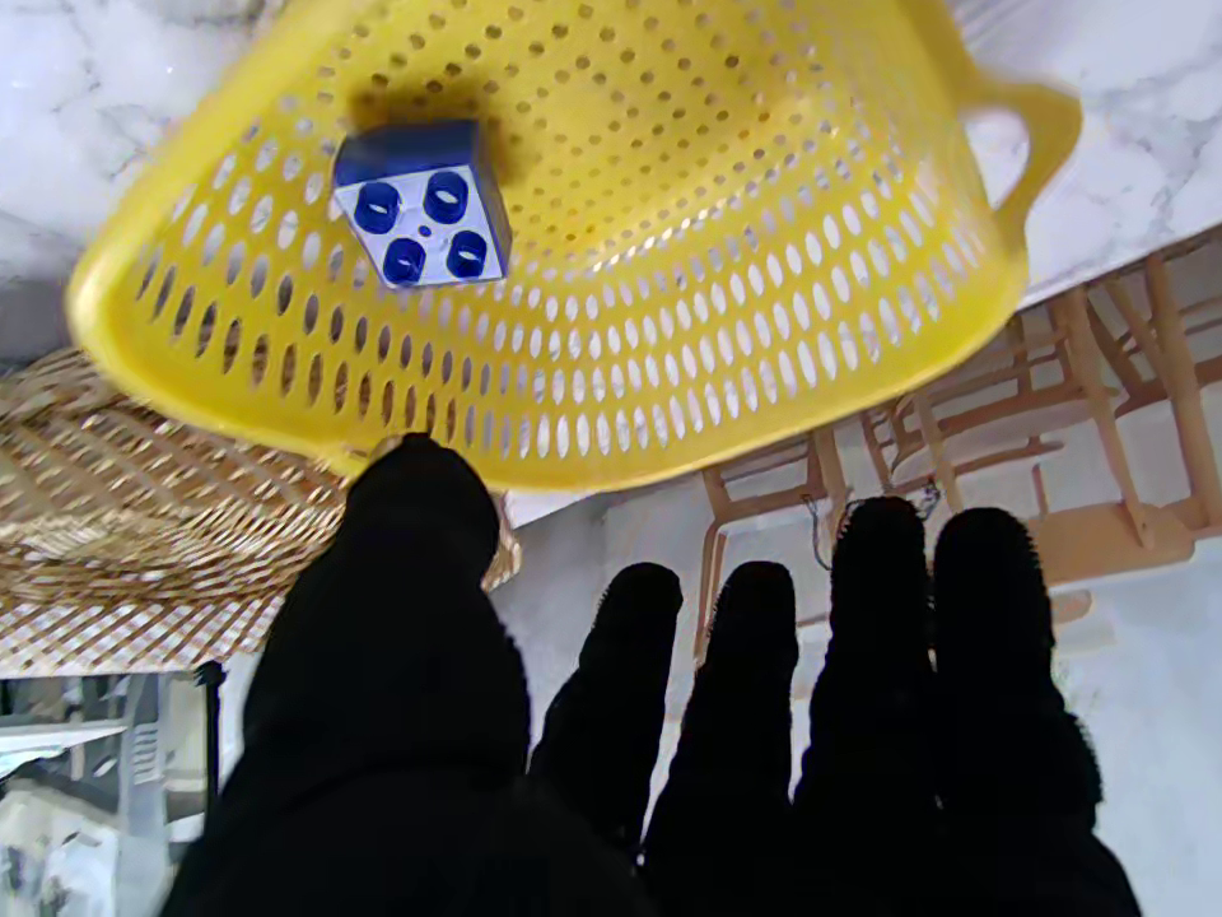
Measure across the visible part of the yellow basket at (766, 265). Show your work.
True size: about 15.9 cm
Opposite edges: (93, 244), (1024, 244)
Size in pixels = 1024 - 93 = 931 px
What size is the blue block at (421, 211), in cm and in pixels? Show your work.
True size: about 3.6 cm
Opposite edges: (415, 126), (427, 284)
Size in pixels = sqrt((427 - 415)^2 + (284 - 126)^2) = 158 px
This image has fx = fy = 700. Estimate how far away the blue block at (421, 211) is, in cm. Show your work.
Depth = focal length * true size / size in pixels = 700 * 3.6 / 158 = 15.9 cm
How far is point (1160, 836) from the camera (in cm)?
44.6
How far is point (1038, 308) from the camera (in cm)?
59.0
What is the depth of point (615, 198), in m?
0.20
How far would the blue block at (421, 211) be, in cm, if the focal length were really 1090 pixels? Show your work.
Depth = focal length * true size / size in pixels = 1090 * 3.6 / 158 = 24.8 cm
